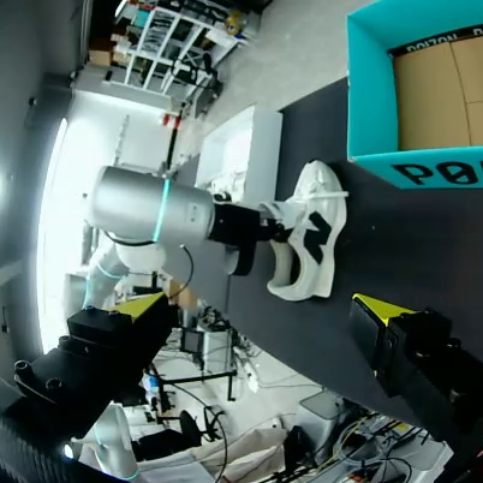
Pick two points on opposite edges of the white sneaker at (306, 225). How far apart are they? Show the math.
Physical size: about 25.4 cm
Opposite edges: (302, 170), (312, 295)
Size in the image = sqrt((312 - 302)^2 + (295 - 170)^2) = 125 px
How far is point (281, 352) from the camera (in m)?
0.57
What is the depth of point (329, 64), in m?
1.69
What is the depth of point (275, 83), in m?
2.29
